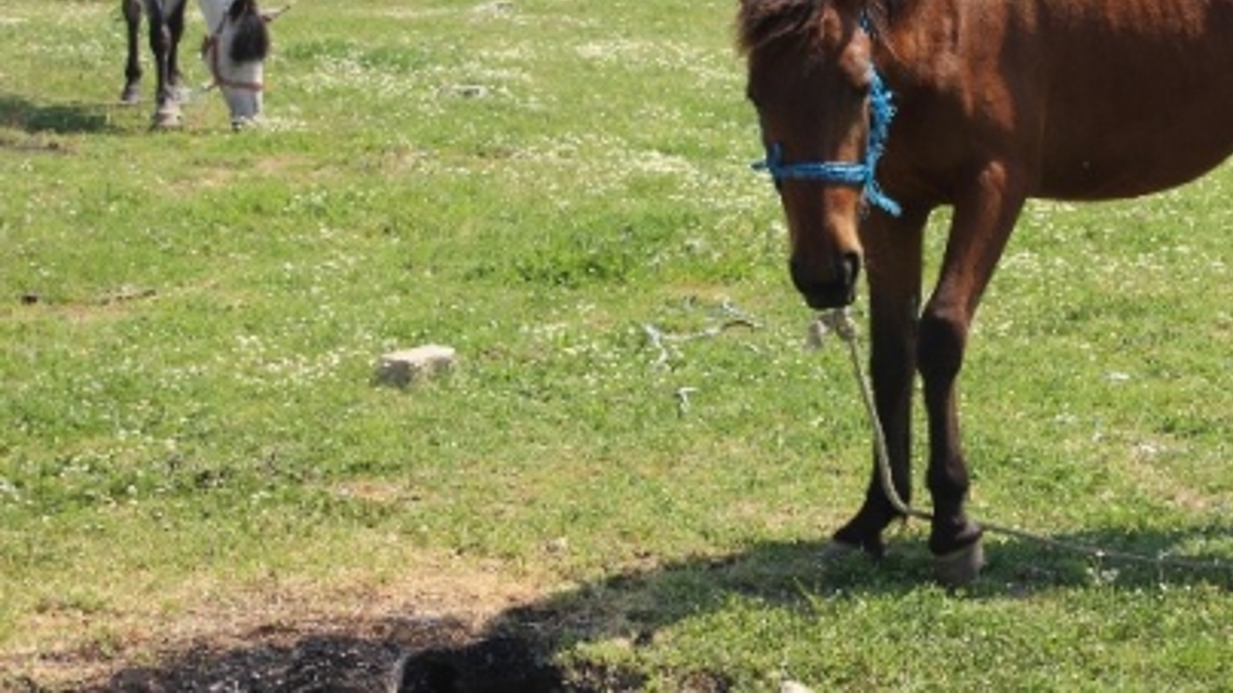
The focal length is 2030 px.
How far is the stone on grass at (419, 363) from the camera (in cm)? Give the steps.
Opposite edges: (374, 373), (456, 358)
True size ≈ 41.4 cm
Apparent size = √((456 − 374)² + (373 − 358)²) = 83 px
Depth = focal length × true size / apparent size = 2030 × 41.4 / 83 = 1012.6 cm
